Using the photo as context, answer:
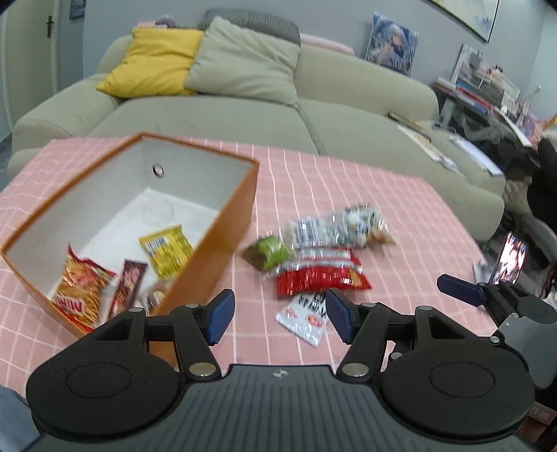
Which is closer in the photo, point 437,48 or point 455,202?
point 455,202

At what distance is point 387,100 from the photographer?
1.211 meters

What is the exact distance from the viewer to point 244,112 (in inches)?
30.53

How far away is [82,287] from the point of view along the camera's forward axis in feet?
0.734

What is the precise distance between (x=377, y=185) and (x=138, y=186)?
20.94 inches

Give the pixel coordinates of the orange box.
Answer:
[227,240]

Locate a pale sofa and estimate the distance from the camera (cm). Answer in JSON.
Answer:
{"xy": [243, 118], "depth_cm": 74.3}

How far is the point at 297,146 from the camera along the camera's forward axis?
701mm

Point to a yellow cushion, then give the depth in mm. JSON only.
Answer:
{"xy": [153, 62], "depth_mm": 772}

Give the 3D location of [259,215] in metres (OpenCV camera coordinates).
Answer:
(-0.036, -0.029, 0.441)

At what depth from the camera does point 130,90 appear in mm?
756

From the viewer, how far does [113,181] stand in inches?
13.10

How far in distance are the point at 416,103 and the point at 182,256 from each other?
1532mm

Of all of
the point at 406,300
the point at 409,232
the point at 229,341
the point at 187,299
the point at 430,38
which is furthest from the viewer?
the point at 430,38

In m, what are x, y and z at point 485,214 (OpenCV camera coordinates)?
(0.934, -0.083, 0.910)

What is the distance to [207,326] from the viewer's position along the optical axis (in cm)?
9.3

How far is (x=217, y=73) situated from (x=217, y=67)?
27 millimetres

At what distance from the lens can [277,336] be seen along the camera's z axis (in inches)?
11.52

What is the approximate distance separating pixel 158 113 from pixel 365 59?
1.197 m

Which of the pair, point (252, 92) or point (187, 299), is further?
point (252, 92)
